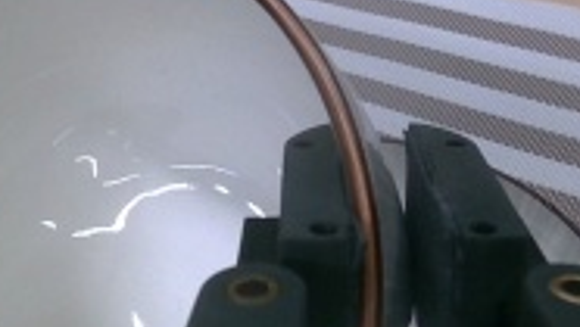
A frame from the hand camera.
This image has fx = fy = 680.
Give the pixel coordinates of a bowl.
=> 42,219
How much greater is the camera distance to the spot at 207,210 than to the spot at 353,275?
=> 0.100 meters.
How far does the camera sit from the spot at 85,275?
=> 0.185 meters.
